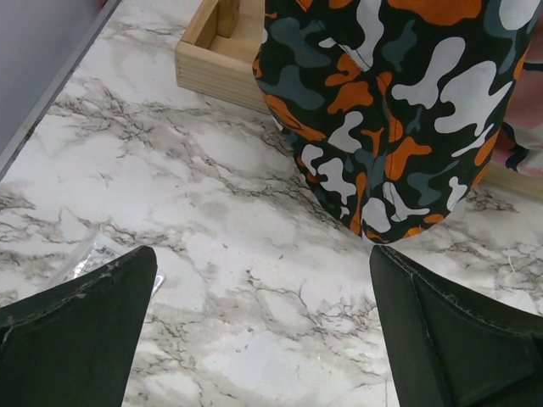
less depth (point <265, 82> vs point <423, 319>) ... point <423, 319>
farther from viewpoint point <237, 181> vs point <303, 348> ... point <237, 181>
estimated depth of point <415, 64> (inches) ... 8.4
